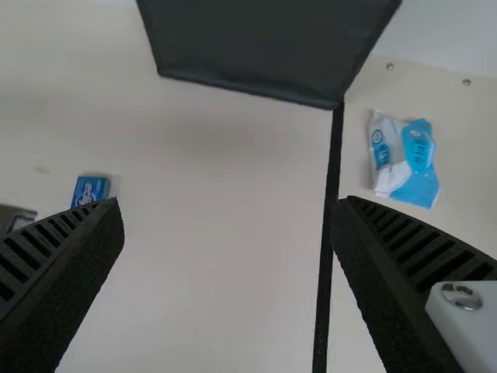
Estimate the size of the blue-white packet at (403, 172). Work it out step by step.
True size ≈ 11.4 cm
Edge pixels: (402, 122), (405, 201)
Size in the image = √((405 − 402)² + (201 − 122)²) = 79 px
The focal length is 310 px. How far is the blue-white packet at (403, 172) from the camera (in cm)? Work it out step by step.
Depth = focal length × true size / size in the image = 310 × 11.4 / 79 = 44.7 cm
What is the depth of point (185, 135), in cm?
46.0
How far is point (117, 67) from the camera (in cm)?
49.0
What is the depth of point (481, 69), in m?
0.537
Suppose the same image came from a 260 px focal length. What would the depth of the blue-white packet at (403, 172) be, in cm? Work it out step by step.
Depth = focal length × true size / size in the image = 260 × 11.4 / 79 = 37.5 cm
